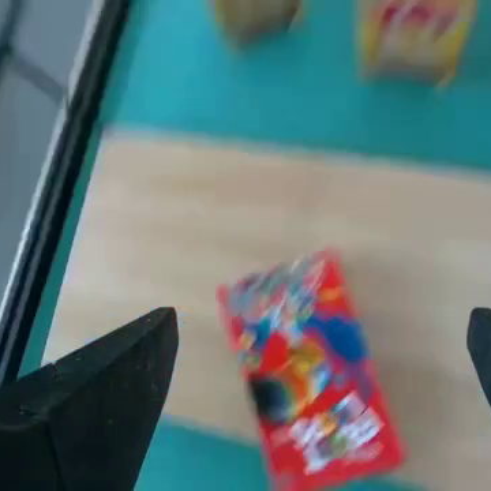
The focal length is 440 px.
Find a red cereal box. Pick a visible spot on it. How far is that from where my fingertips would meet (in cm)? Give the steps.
Where the fingertips would meet: at (325, 327), depth: about 11.0 cm
Red cereal box: at (328, 431), depth: about 23.7 cm
Forward = object depth - fingertip depth = 23.7 - 11.0 = 12.7 cm
Right of the fingertips: about 1.3 cm
Down from the fingertips: about 7.9 cm
Straight-line distance = sqrt(forward^2 + right^2 + down^2) = sqrt(12.7^2 + 1.3^2 + 7.9^2) = 15.0 cm
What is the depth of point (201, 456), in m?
0.329
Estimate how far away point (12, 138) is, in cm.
144.2
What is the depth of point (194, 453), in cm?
33.0
